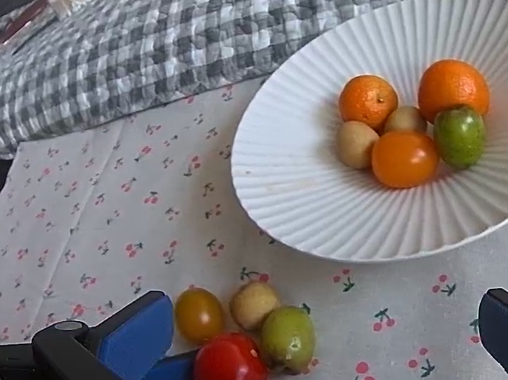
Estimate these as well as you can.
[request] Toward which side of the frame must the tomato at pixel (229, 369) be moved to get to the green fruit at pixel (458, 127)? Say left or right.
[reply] right
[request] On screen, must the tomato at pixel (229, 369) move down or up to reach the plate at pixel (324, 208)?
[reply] up
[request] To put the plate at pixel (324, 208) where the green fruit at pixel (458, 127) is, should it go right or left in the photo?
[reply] right
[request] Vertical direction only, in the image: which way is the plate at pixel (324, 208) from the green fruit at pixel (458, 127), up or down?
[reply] down
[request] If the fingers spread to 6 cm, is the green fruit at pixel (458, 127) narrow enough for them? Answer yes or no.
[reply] yes
